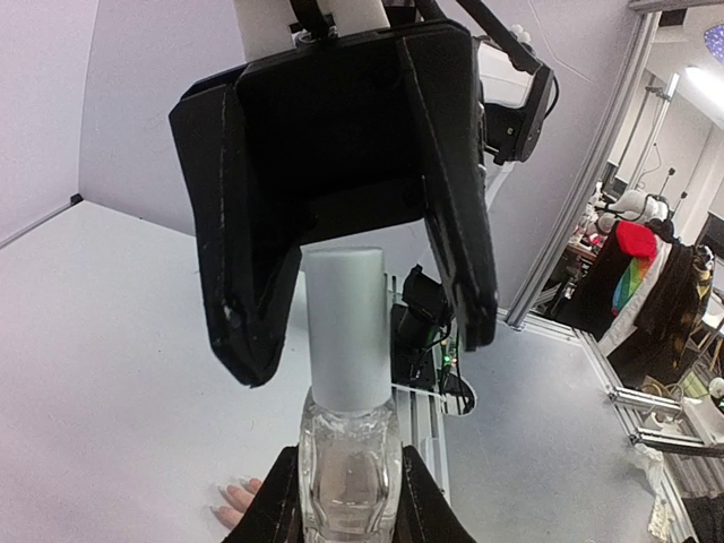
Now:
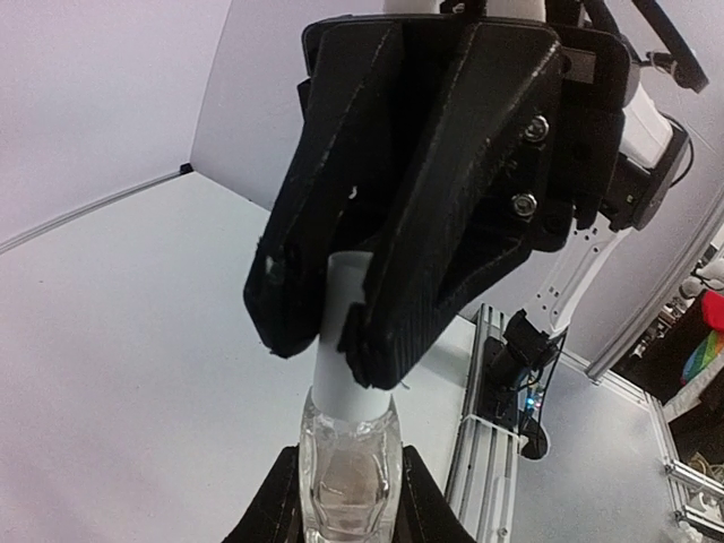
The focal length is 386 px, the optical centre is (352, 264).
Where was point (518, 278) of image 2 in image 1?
[414, 242]
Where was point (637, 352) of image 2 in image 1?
[566, 295]
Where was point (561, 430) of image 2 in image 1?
[487, 381]
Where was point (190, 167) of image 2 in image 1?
[80, 197]
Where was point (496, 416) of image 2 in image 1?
[410, 379]
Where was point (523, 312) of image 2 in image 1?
[418, 268]
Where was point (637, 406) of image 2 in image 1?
[567, 343]
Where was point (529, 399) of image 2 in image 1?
[445, 357]
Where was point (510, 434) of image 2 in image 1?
[431, 395]
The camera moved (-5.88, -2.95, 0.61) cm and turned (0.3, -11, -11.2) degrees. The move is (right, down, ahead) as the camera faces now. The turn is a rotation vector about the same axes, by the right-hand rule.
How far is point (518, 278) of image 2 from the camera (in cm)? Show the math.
In image 1: (414, 242)
Lens distortion: too large to triangulate
Depth ≈ 71.9 cm
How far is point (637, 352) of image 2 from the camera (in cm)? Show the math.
In image 1: (566, 295)
Lens distortion: too large to triangulate
Depth ≈ 130.9 cm
